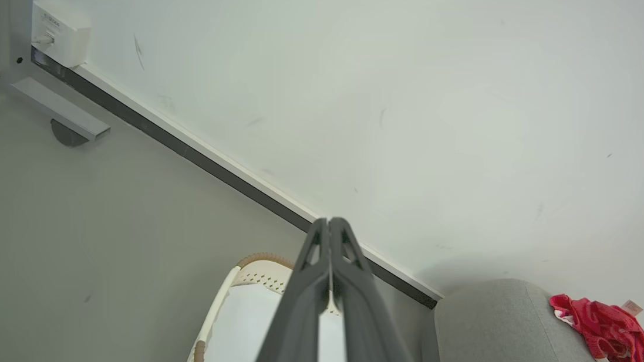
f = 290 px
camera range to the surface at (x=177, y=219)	59 cm
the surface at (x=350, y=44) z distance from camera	53 cm
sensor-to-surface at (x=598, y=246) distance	67 cm
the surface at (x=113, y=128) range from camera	64 cm
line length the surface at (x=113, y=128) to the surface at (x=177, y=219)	27 cm
